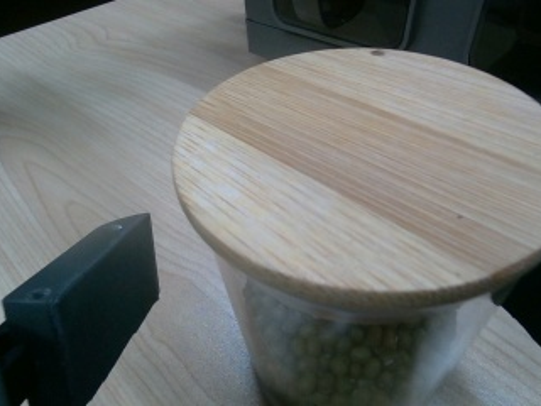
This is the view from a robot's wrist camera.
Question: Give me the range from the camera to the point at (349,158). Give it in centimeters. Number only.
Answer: 9.3

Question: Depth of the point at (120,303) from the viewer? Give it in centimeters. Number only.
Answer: 8.0

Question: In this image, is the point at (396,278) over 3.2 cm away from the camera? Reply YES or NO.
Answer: YES

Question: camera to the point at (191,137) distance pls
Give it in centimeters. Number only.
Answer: 10.6

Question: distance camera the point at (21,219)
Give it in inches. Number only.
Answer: 8.6

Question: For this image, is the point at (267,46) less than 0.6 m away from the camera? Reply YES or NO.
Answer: YES

